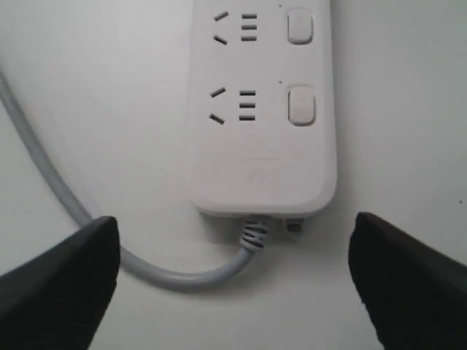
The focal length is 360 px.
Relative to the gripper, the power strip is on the right.
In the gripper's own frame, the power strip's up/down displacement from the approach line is 46 mm up.
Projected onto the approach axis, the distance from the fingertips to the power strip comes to 59 mm.
